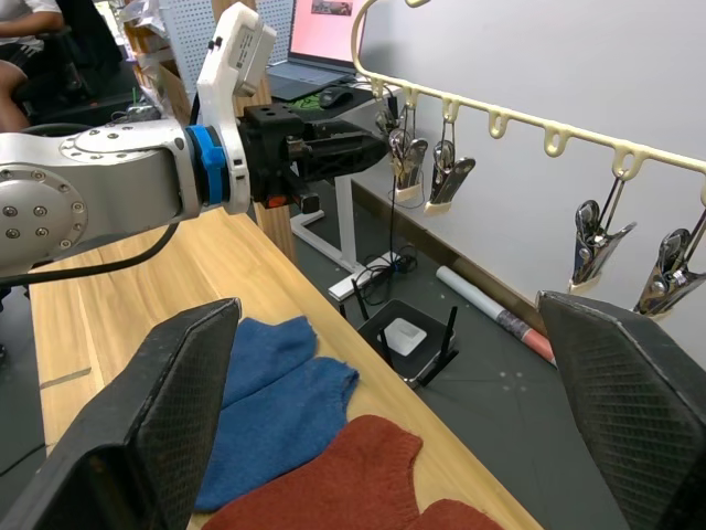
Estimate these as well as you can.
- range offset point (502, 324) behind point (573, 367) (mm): 1166
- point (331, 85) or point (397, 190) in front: point (397, 190)
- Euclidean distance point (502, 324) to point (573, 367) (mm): 1237
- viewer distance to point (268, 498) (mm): 314
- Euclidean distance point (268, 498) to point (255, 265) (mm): 302
